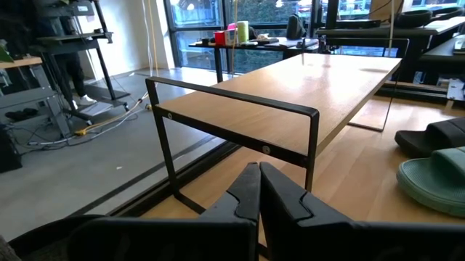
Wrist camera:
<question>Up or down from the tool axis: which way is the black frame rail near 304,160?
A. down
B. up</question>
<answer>A. down</answer>
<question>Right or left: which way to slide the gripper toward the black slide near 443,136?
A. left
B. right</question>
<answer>B. right</answer>
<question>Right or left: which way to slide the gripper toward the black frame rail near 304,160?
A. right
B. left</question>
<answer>A. right</answer>
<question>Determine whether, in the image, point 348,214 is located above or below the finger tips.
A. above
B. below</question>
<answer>B. below</answer>
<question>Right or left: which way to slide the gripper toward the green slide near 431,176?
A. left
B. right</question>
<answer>B. right</answer>
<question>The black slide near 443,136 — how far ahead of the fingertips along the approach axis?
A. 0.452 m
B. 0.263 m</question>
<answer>B. 0.263 m</answer>
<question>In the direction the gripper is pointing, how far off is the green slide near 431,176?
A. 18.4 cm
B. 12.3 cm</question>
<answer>A. 18.4 cm</answer>
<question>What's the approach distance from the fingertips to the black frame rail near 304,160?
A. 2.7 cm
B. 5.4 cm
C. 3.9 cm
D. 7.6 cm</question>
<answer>D. 7.6 cm</answer>
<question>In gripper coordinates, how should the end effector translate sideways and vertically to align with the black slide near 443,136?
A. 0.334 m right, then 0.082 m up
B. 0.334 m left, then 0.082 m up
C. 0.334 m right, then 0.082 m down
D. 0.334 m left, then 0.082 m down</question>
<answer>C. 0.334 m right, then 0.082 m down</answer>
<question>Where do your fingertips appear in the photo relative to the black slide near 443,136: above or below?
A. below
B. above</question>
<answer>A. below</answer>
